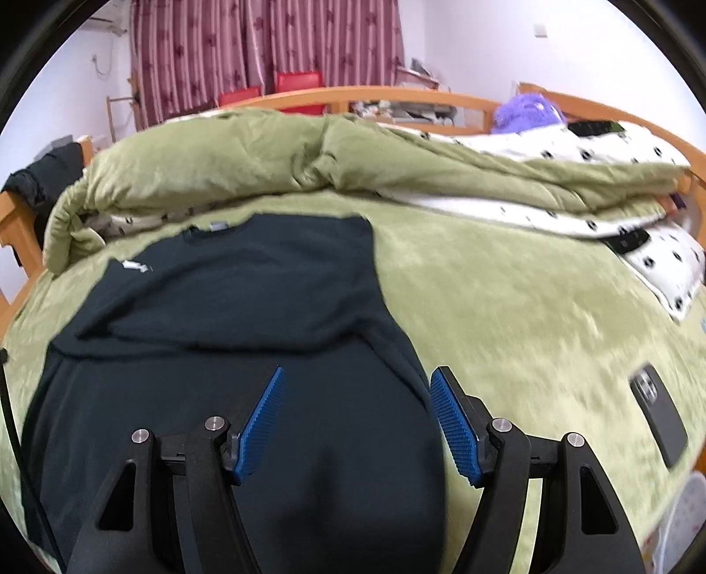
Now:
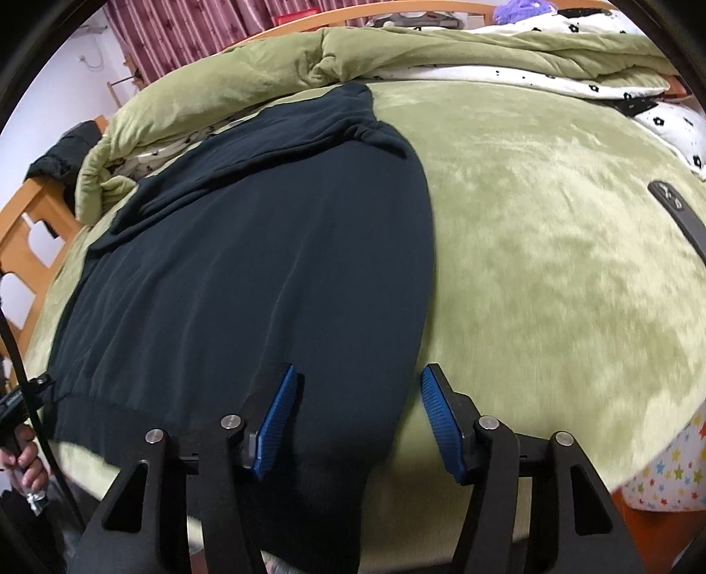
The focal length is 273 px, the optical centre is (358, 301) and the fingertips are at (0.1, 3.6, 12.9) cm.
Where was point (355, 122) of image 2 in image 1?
[366, 322]
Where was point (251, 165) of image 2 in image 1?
[242, 349]
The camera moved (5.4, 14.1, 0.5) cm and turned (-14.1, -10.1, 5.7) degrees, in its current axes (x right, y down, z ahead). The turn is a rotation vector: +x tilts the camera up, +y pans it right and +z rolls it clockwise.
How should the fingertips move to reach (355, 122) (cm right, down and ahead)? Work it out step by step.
In image 1: (366, 322)
Lens distortion: too large to triangulate
Estimated depth ≈ 24.4 cm
Right of the camera ≈ -0.3 cm
Down from the camera ≈ -18.9 cm
Offset = (right, down, depth) - fingertips = (-0.3, -18.9, 24.4) - (0.1, 3.6, 12.9) = (-0.4, -22.5, 11.5) cm
Would closing now pinch that exact spot? no
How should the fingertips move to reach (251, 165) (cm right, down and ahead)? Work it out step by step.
In image 1: (242, 349)
Lens distortion: too large to triangulate
Estimated depth ≈ 25.8 cm
Right of the camera ≈ -11.9 cm
Down from the camera ≈ -15.0 cm
Offset = (right, down, depth) - fingertips = (-11.9, -15.0, 25.8) - (0.1, 3.6, 12.9) = (-12.0, -18.6, 12.9) cm
Would closing now pinch that exact spot? no
